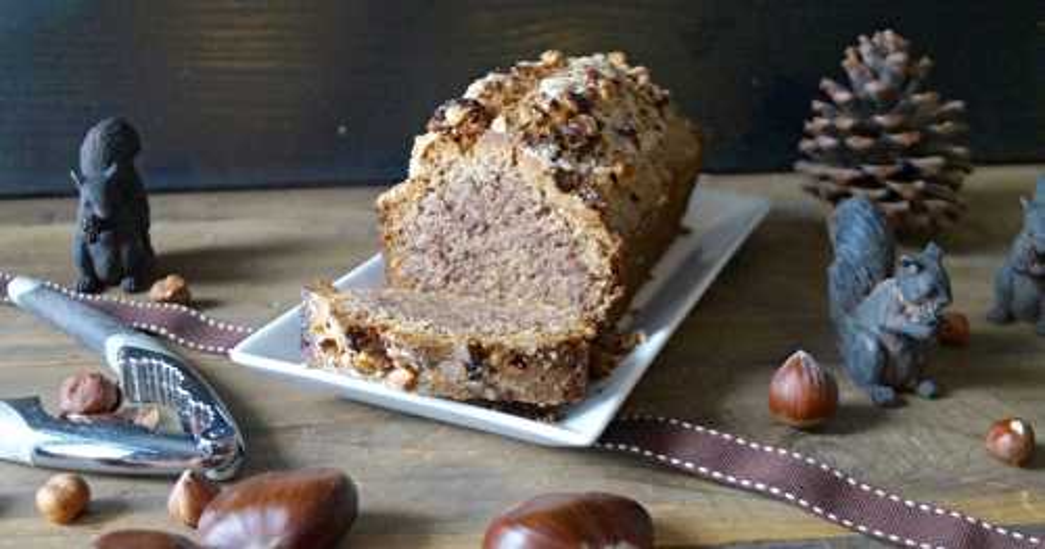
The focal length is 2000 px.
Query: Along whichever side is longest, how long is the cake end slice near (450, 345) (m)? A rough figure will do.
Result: about 0.09 m
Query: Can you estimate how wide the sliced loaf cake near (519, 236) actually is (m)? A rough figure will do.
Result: about 0.09 m
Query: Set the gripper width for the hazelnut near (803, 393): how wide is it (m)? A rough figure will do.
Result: about 0.02 m
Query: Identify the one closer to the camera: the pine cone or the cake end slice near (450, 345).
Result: the cake end slice
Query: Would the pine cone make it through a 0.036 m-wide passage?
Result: no
